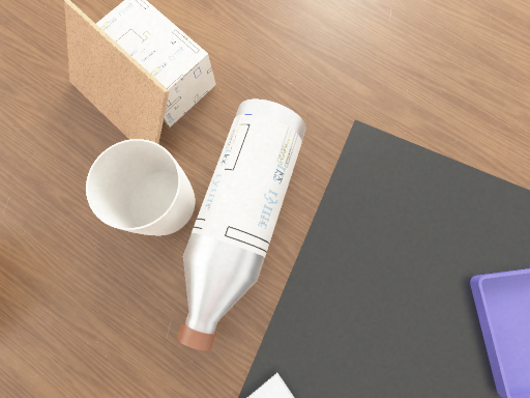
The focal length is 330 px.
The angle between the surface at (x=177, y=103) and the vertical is 0 degrees.
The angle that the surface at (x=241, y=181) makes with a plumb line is 86 degrees.
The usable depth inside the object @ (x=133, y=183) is 7.4 cm.
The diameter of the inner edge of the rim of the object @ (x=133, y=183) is 7.2 cm.
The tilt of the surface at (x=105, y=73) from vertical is 33 degrees.
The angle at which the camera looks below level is 77 degrees.
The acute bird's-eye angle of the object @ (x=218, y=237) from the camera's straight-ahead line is 18 degrees.
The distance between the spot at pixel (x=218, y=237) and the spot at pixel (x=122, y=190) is 12.4 cm.
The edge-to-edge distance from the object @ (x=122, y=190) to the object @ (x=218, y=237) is 1.2 cm.
